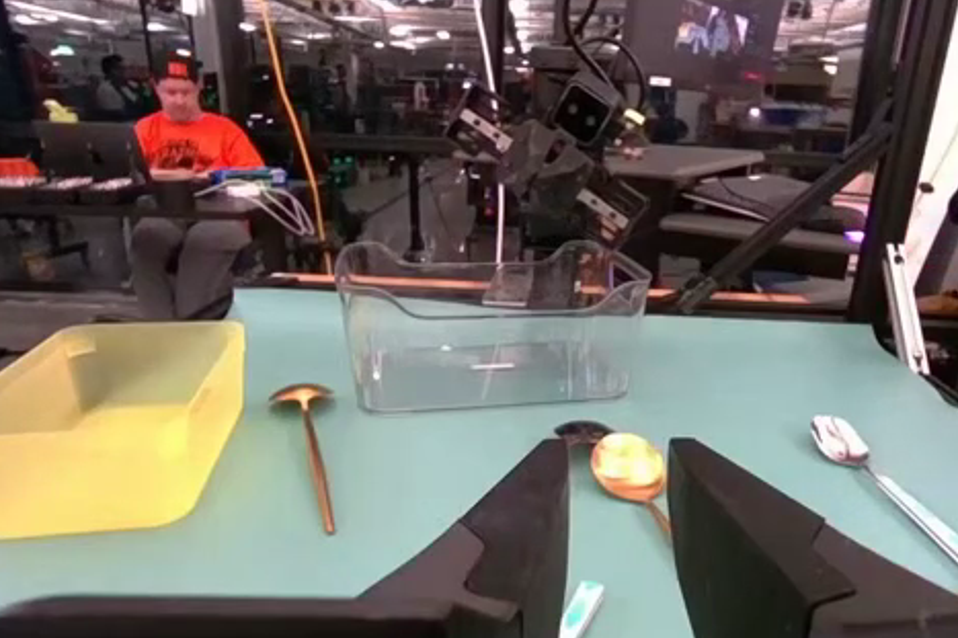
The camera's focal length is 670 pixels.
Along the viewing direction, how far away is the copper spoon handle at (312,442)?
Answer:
18 in.
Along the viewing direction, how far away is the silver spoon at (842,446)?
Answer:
19 in.
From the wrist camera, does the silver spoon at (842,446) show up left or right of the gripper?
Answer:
Right.
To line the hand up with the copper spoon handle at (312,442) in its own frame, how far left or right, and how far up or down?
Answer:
Left 7 in, then down 6 in.
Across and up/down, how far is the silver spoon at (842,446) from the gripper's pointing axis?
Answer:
Right 8 in, then down 7 in.
